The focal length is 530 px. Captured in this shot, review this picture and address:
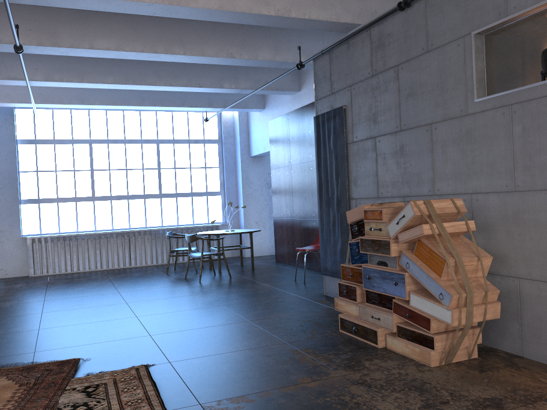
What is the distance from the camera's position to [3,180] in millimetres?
11700

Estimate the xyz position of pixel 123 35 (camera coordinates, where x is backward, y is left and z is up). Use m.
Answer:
(-7.24, 2.01, 2.28)

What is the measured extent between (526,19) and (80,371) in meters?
4.64

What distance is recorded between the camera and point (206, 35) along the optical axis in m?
7.66

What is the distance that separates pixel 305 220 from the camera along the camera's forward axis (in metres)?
10.4

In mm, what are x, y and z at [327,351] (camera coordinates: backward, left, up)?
(-4674, -482, -1297)

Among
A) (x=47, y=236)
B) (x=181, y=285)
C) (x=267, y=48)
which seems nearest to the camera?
(x=267, y=48)

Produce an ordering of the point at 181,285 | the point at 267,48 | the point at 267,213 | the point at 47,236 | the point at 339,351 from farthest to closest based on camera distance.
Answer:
the point at 267,213 > the point at 47,236 > the point at 181,285 > the point at 267,48 > the point at 339,351

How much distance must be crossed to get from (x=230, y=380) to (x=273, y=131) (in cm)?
817

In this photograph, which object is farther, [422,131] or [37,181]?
[37,181]

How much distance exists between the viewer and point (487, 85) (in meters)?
4.56

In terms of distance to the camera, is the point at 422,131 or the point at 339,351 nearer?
the point at 339,351

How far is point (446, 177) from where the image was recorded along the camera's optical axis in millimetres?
4955

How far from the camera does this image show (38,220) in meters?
12.0

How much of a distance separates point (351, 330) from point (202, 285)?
14.3ft

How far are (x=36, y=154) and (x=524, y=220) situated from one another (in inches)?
425

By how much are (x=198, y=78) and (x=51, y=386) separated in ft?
21.8

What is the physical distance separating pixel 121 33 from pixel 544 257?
5891 millimetres

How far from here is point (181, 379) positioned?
4.19 metres

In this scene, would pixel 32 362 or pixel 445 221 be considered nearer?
pixel 445 221

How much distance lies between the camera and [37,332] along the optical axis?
614 cm

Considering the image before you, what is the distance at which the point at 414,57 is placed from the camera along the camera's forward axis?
5327 mm

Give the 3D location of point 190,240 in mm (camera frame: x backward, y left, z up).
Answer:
(-9623, 1481, -643)
